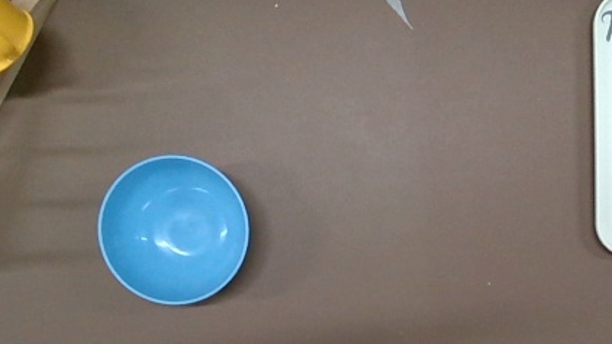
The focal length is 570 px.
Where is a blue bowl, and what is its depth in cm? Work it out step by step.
Location: (172, 216)
Opposite edges: (99, 230), (248, 230)
Size in the image = 248 - 99 = 149 px
Actual size: about 13.3 cm
Distance from the camera = focal length * actual size / size in the image = 570 * 13.3 / 149 = 50.9 cm
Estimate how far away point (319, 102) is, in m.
0.558
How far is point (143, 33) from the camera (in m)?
0.548
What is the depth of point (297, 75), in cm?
55.6
